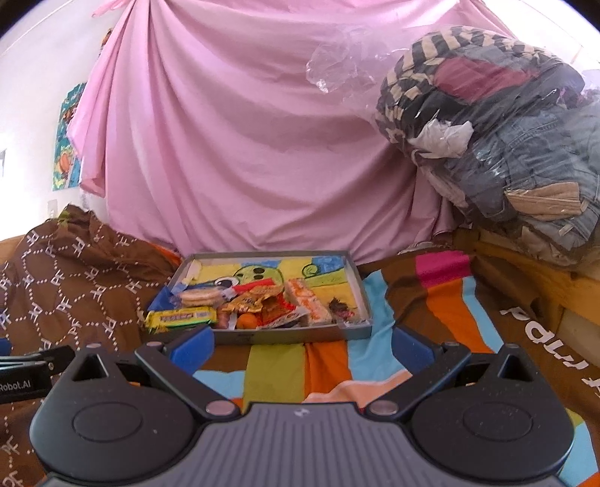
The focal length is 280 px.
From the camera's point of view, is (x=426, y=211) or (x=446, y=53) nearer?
(x=446, y=53)

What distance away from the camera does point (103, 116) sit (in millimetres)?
529

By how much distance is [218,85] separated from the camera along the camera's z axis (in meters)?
0.535

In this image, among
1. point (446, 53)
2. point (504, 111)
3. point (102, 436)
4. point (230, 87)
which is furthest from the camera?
point (230, 87)

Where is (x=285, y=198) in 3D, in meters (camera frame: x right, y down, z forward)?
(-0.036, -0.130, 0.577)

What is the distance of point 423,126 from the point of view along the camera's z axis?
36.3cm

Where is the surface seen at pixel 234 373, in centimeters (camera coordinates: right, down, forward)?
(-9.0, 15.0, 33.8)

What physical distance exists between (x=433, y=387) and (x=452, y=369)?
1.2 centimetres

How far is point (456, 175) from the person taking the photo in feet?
1.276

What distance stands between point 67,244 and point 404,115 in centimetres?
62.5

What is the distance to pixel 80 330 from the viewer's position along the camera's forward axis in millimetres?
308

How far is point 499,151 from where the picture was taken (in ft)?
0.965

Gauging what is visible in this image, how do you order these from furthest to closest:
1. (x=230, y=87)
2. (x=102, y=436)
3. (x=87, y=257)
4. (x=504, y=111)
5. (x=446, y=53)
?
(x=230, y=87)
(x=87, y=257)
(x=446, y=53)
(x=504, y=111)
(x=102, y=436)

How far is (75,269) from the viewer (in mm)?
397

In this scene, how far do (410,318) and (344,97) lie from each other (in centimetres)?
44.0

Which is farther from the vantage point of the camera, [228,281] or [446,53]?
[228,281]

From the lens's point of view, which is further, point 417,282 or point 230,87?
point 230,87

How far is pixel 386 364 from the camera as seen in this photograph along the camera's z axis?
327mm

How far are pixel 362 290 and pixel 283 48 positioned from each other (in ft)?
1.889

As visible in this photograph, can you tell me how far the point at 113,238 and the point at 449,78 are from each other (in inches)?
26.34

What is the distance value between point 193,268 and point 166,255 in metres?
0.065

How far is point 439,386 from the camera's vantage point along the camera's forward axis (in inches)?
2.49

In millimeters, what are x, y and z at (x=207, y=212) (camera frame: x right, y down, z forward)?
(-209, -104, 583)
